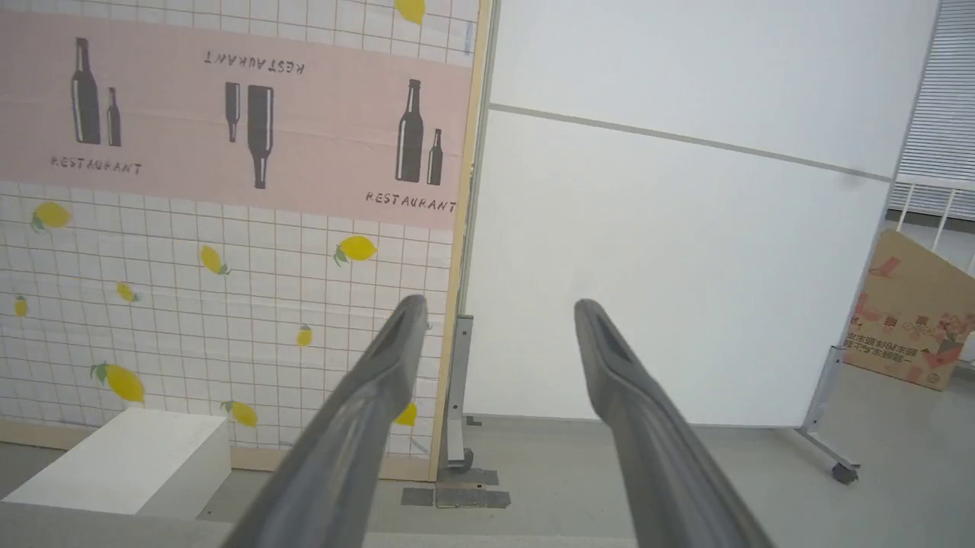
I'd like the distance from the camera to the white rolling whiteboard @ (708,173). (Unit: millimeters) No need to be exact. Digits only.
923
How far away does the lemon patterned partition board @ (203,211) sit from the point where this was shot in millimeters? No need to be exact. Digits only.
706
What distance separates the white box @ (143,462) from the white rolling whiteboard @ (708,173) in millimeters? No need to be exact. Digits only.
1348
